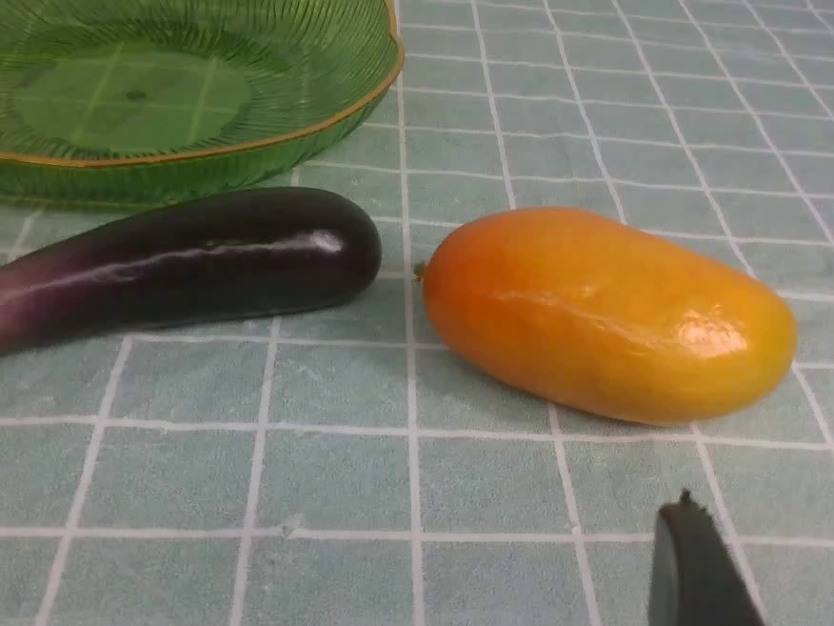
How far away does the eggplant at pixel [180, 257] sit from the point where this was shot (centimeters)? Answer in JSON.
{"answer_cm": 28.6}
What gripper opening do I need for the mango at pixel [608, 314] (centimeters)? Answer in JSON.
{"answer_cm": 6.3}
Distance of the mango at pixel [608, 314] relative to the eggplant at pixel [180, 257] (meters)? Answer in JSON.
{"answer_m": 0.141}
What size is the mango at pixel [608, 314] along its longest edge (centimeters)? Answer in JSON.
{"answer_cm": 11.7}
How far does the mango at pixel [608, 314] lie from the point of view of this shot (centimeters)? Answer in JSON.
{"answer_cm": 26.1}
